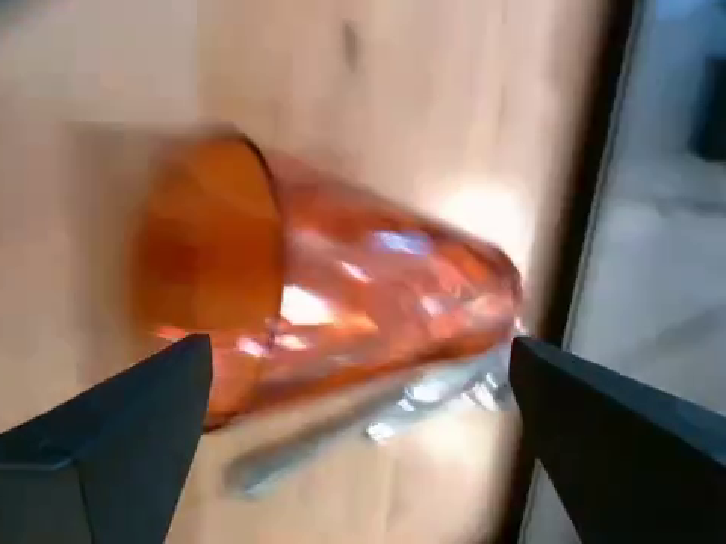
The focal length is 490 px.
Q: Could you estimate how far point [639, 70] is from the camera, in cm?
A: About 34.9 cm from the camera.
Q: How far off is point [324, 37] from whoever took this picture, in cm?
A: 19.8 cm.
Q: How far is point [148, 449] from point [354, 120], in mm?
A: Estimated: 178 mm.
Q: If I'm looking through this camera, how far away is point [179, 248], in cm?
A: The camera is 17.7 cm from point [179, 248].
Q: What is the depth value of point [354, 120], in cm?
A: I'd estimate 22.0 cm.
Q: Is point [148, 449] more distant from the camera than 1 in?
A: yes
